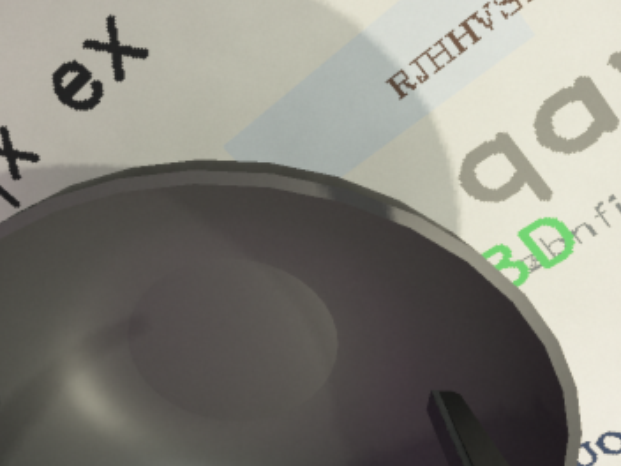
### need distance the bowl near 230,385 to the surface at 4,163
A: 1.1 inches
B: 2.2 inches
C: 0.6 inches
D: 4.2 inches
D: 4.2 inches

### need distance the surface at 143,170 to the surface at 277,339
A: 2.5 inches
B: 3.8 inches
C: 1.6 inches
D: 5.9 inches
B: 3.8 inches

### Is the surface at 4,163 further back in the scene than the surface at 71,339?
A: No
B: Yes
A: No

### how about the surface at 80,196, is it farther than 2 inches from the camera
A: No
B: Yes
B: Yes

